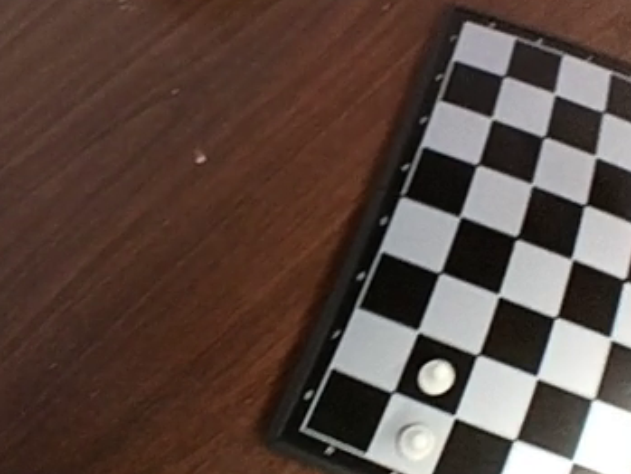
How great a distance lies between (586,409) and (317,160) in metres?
0.197

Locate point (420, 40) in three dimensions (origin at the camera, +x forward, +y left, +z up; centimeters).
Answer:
(37.2, -6.9, 12.4)

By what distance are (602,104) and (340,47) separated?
0.166 m

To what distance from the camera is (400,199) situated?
12.38 inches

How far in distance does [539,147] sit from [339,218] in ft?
0.390

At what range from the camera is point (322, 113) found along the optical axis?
35.5 centimetres

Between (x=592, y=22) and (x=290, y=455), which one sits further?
(x=592, y=22)

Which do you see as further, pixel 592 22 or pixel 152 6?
pixel 152 6

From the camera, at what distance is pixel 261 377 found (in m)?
0.301

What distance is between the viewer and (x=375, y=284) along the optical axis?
11.76 inches

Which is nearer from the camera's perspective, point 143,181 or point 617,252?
point 617,252

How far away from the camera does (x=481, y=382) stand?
0.277 metres

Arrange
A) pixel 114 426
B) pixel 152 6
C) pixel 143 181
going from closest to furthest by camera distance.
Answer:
pixel 114 426 < pixel 143 181 < pixel 152 6

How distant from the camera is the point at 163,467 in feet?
0.937

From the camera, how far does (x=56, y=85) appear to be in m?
0.378

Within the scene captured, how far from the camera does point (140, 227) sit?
1.098ft

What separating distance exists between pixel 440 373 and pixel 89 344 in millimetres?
184

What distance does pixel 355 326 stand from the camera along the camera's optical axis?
0.291 meters

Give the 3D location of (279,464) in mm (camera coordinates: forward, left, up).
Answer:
(284, 16, -111)

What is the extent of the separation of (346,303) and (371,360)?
1.23 inches

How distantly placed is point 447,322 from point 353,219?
0.078m

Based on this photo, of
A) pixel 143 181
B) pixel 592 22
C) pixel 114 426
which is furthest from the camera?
pixel 592 22

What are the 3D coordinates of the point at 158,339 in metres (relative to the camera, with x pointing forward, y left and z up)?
(0.310, 0.082, -0.054)
